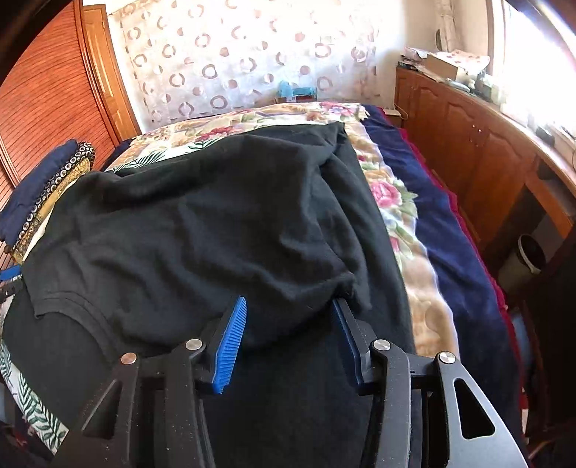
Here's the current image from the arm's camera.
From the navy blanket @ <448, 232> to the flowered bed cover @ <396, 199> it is 0.17 m.
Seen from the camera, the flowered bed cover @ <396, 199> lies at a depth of 0.59 m.
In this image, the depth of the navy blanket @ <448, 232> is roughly 0.48 m.
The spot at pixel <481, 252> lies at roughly 0.84 m from the camera.
